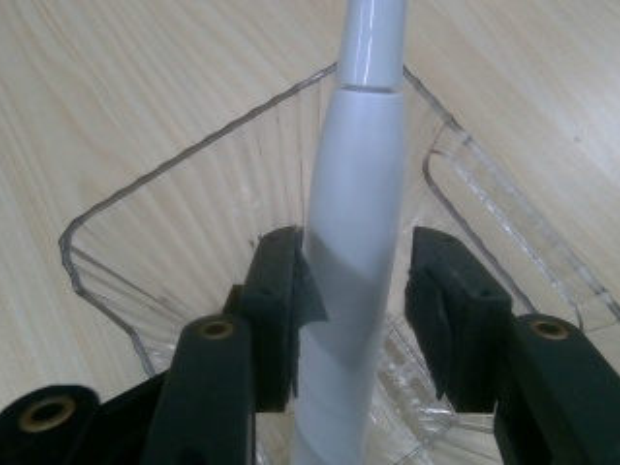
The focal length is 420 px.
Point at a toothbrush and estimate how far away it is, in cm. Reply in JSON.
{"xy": [353, 217], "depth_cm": 8.4}
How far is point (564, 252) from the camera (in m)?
0.214
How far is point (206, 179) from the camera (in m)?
0.217
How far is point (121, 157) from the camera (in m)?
0.219
